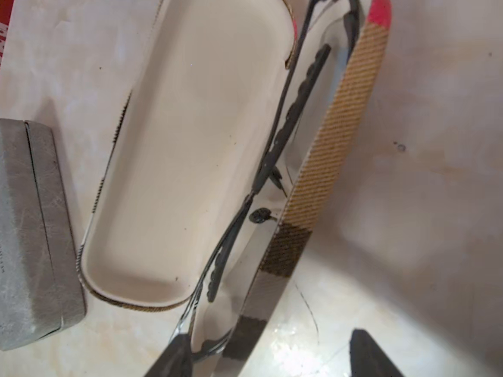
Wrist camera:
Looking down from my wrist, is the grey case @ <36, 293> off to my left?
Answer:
Yes
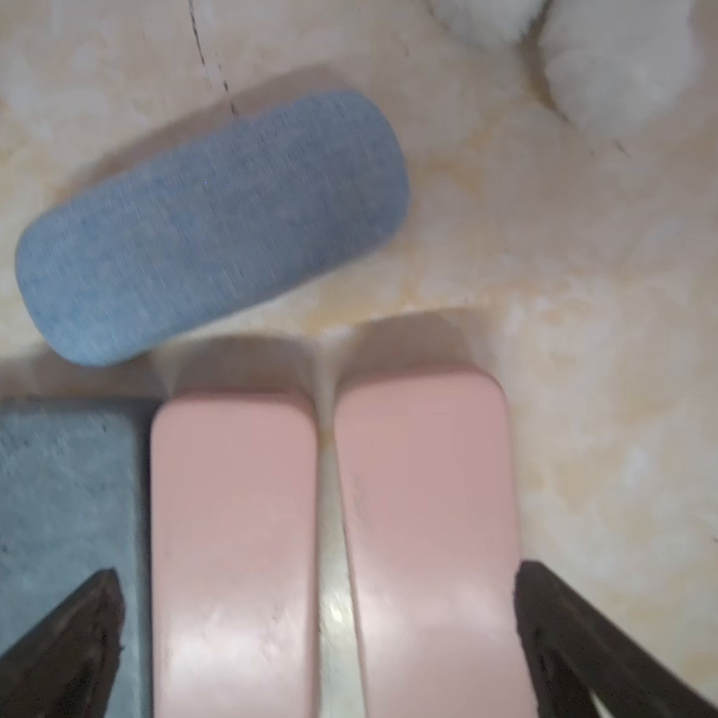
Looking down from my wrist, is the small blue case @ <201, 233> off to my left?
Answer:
Yes
